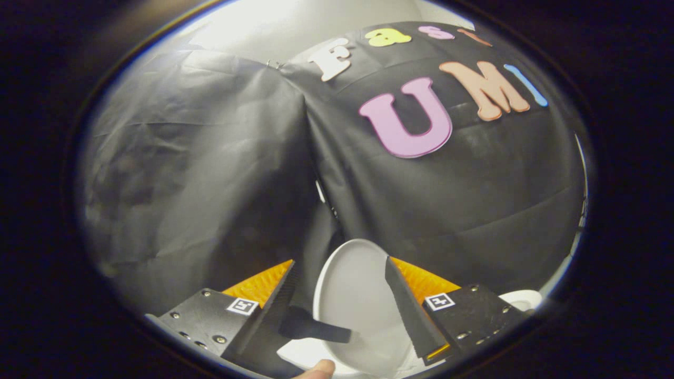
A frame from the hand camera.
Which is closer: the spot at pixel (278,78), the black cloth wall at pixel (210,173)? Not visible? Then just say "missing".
The black cloth wall at pixel (210,173).
